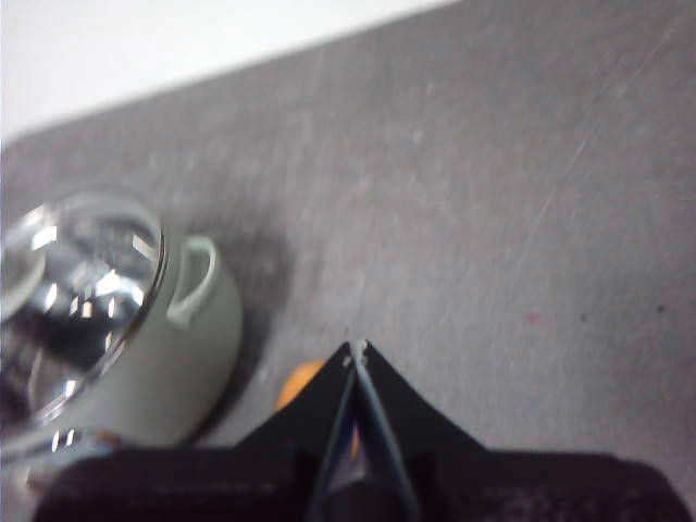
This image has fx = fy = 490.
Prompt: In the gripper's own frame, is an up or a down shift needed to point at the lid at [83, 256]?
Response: Down.

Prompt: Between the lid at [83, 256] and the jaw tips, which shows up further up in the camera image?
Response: The lid at [83, 256].

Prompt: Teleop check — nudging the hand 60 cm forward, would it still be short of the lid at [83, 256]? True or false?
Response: False.

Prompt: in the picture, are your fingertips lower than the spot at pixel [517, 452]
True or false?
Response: False.

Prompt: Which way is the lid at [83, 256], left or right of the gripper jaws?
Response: left

